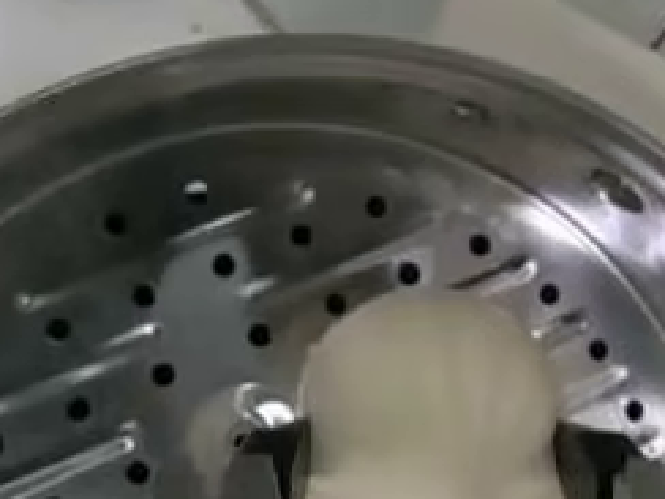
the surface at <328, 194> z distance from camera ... 27.0 cm.
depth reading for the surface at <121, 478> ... 25.5 cm.
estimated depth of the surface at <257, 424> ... 25.7 cm.
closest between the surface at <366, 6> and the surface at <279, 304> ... The surface at <279, 304>.
